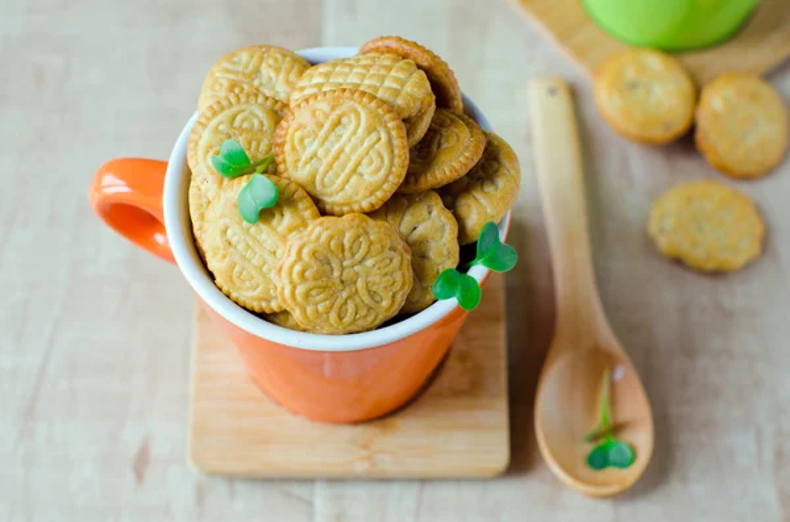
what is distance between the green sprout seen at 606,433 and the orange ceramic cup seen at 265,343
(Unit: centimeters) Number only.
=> 13.8
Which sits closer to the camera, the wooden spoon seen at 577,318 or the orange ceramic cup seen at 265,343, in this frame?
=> orange ceramic cup
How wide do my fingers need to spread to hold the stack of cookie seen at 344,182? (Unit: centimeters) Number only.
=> 8.0
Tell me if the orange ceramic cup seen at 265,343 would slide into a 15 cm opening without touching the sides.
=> Yep.
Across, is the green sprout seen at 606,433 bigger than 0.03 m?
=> Nope.
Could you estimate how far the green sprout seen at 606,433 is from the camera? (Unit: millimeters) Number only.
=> 400
